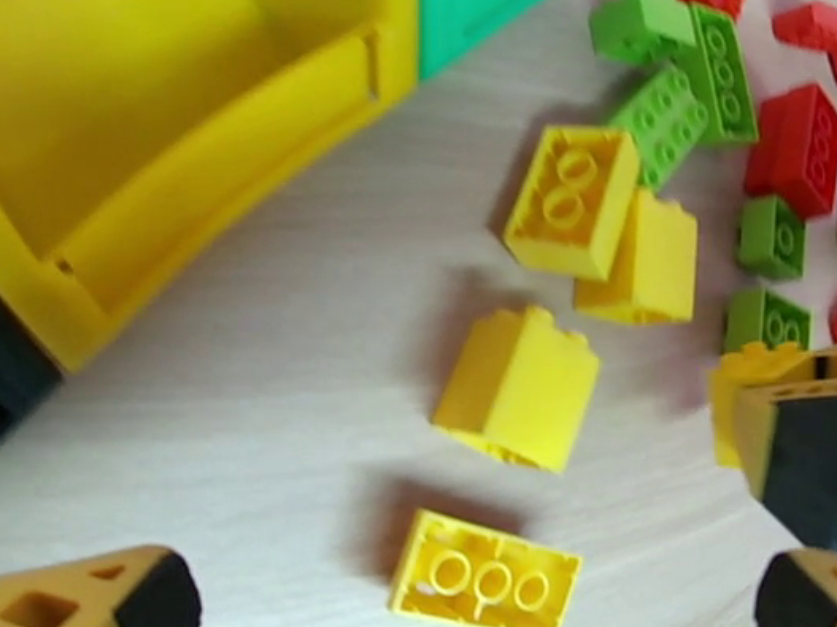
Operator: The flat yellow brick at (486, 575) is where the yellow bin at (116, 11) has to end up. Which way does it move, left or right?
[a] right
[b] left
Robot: a
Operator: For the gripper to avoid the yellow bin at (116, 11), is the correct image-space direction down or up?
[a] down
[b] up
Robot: a
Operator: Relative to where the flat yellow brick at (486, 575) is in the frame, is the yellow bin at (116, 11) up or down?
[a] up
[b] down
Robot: a
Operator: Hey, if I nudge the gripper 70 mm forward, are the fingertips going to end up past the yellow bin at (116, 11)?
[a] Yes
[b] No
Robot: b
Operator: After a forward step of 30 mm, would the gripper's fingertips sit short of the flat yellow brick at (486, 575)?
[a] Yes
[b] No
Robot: a
